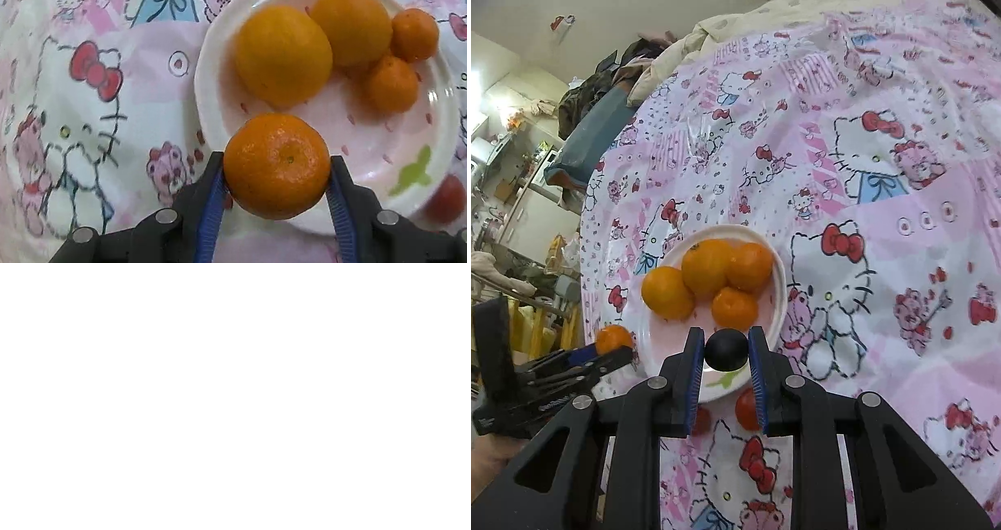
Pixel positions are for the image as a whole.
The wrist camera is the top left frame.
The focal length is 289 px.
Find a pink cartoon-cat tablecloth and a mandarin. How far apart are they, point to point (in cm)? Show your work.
Pink cartoon-cat tablecloth: pixel (87, 23), depth: about 17.5 cm
Mandarin: pixel (277, 166), depth: about 9.8 cm
Offset across the image: about 15.7 cm
Depth offset = 17.5 - 9.8 = 7.7 cm
Distance = sqrt(offset across the image^2 + depth offset^2) = sqrt(15.7^2 + 7.7^2) = 17.5 cm
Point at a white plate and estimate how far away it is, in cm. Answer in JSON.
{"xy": [443, 112], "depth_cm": 20.1}
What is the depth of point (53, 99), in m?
0.15
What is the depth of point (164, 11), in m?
0.19
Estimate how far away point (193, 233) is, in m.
0.07
